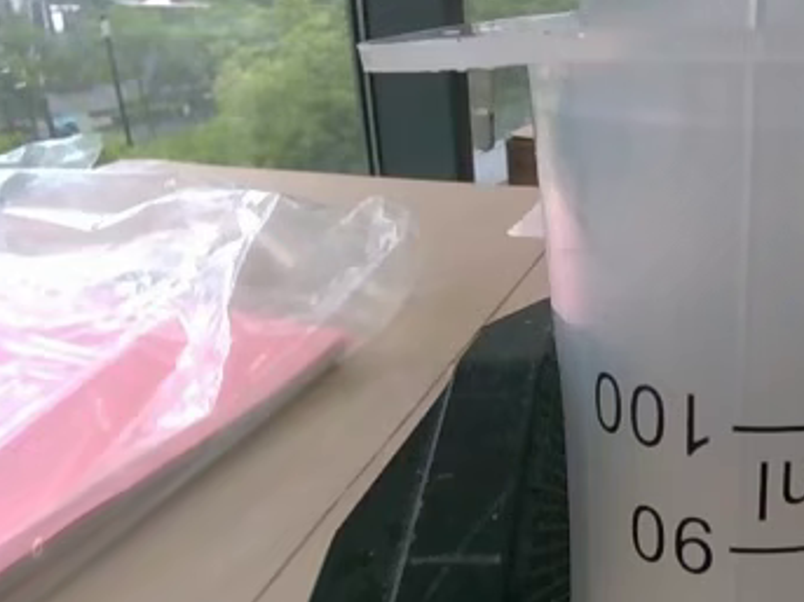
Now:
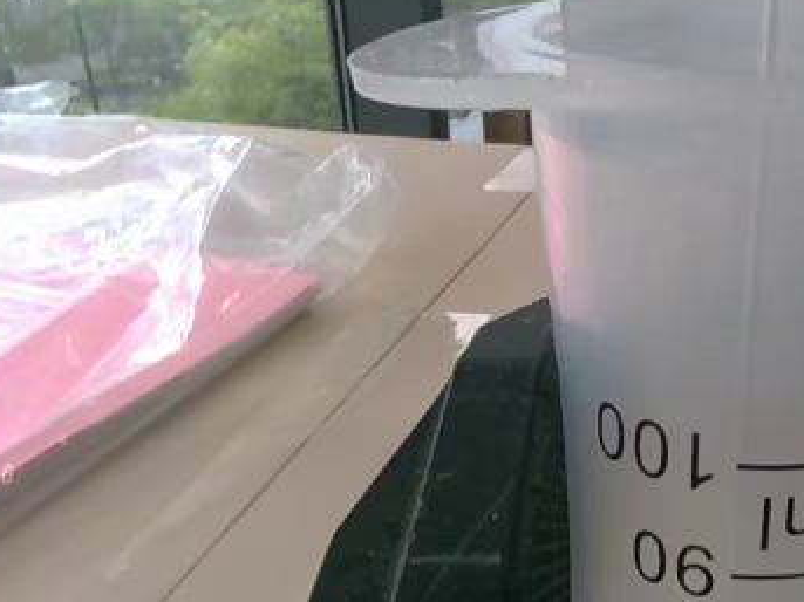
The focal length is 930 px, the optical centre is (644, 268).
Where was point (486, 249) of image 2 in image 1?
[511, 298]
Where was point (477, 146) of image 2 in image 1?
[501, 188]
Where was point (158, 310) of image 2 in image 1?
[186, 370]
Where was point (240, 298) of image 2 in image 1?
[268, 359]
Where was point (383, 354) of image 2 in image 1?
[409, 413]
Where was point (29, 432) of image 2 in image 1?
[60, 501]
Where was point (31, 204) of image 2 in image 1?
[64, 258]
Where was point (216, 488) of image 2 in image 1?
[244, 557]
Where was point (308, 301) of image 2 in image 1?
[335, 356]
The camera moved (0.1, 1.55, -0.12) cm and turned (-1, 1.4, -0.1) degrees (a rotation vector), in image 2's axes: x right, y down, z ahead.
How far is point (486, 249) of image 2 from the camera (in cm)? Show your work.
In image 1: (511, 298)
Lens distortion: small
Corrected for the turn = (511, 298) rotated by (1, -1.4, 0.1) degrees = (488, 282)
Parallax in y = 282 - 249 = 33 px
Pixels from centre = 282 - 268 = 14 px
Depth = (focal length · move down - pixels from centre · move ahead) / parallax = (930 · 1.55 - 14 · (-0.12)) / 33 = (1441.5 - (-1.68)) / 33 = 1443.18 / 33 = 43.7 cm
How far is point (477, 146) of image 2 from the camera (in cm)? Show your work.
In image 1: (501, 188)
Lens distortion: small
Corrected for the turn = (501, 188) rotated by (1, -1.4, 0.1) degrees = (478, 171)
Parallax in y = 171 - 146 = 25 px
Pixels from centre = 171 - 268 = -97 px
Depth = (focal length · move down - pixels from centre · move ahead) / parallax = (930 · 1.55 - (-97) · (-0.12)) / 25 = (1441.5 - 11.64) / 25 = 1429.86 / 25 = 57.2 cm
